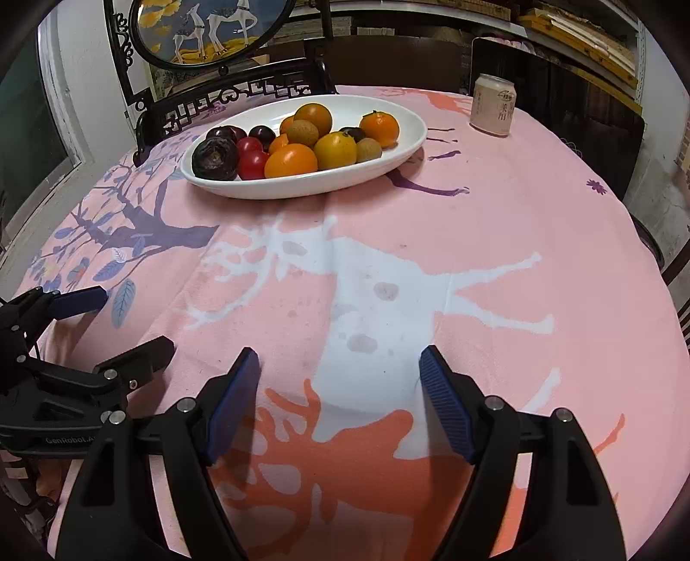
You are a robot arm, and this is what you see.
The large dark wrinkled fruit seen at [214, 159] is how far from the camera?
17.9 centimetres
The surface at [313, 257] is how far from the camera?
16.5 centimetres
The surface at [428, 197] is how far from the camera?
19.9 centimetres
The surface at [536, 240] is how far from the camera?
16.1 centimetres
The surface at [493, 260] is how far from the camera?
15.3 centimetres
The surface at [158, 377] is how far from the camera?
11.8 centimetres
